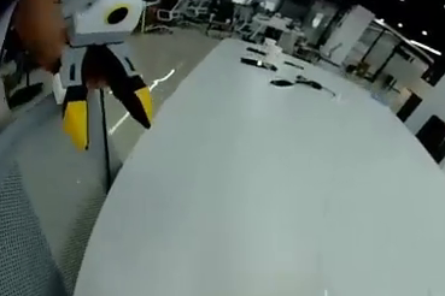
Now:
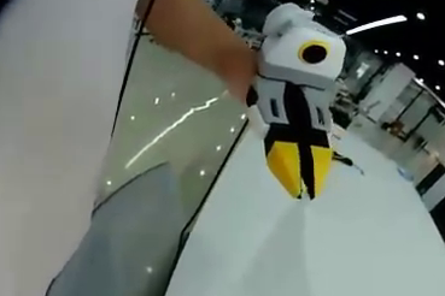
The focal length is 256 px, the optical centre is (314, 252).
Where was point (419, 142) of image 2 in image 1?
[387, 81]
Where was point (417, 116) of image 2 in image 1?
[382, 56]
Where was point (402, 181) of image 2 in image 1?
[380, 105]
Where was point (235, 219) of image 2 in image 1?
[183, 142]
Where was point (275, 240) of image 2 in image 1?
[237, 156]
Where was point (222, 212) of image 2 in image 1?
[166, 137]
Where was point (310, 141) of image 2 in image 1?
moved
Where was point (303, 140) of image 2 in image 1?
moved
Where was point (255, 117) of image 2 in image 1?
moved
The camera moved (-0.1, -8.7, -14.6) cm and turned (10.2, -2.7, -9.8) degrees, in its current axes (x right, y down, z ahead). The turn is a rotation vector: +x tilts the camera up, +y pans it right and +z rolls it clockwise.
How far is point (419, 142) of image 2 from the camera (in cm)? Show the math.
Same point in image 1: (387, 81)
Lens distortion: too large to triangulate
Depth: about 570.1 cm
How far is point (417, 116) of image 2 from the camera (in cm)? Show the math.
Same point in image 1: (382, 56)
Lens distortion: too large to triangulate
Depth: about 545.5 cm
